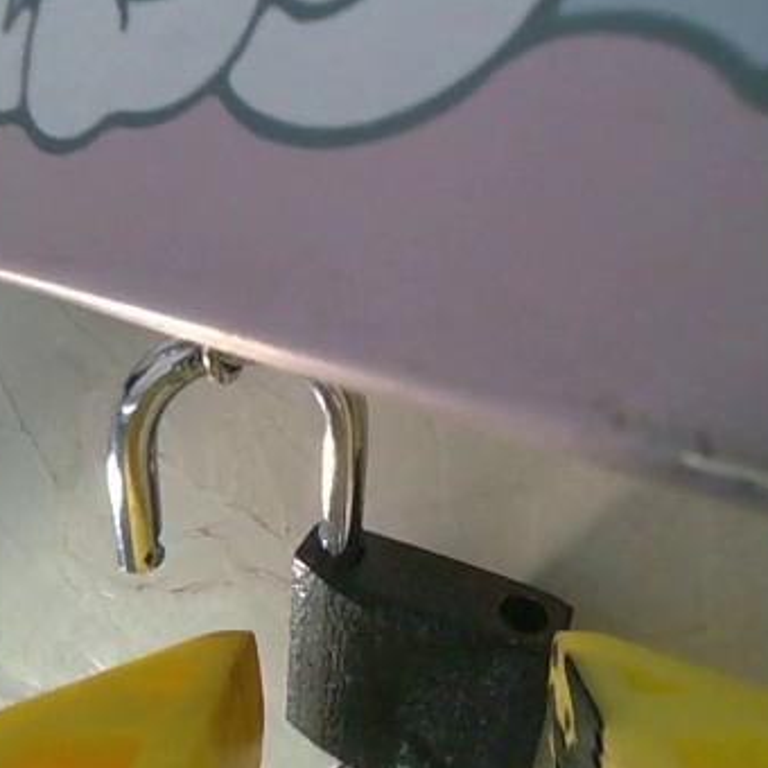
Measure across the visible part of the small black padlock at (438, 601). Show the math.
True size ≈ 3.3 cm
Opposite edges: (291, 586), (570, 615)
Size in pixels = √((570 − 291)² + (615 − 586)²) = 281 px
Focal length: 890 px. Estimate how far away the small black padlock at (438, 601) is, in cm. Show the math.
Distance from the camera = focal length × true size / size in pixels = 890 × 3.3 / 281 = 10.5 cm
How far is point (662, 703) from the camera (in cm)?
7.4
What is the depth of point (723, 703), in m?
0.074
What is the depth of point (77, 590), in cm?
15.9
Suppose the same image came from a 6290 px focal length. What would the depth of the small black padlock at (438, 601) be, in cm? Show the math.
Distance from the camera = focal length × true size / size in pixels = 6290 × 3.3 / 281 = 73.9 cm
